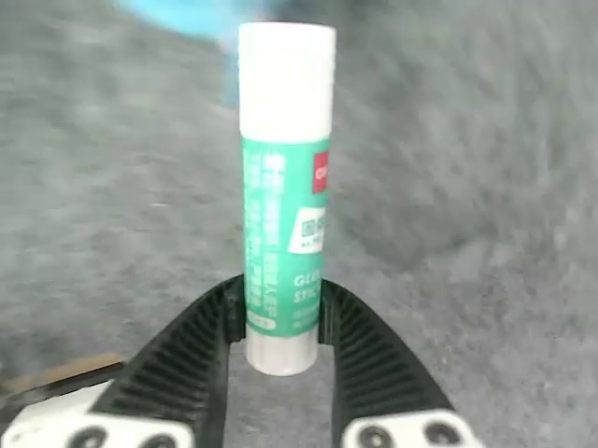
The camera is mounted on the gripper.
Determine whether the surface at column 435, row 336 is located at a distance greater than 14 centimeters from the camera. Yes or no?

Yes.

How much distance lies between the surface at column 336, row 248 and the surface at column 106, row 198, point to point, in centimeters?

10.8 centimeters.

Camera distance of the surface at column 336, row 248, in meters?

0.205 meters.

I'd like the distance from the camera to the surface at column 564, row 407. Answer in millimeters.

242 millimeters.

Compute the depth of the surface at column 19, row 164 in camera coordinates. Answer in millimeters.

183 millimeters.

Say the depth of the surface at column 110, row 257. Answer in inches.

7.8 inches.

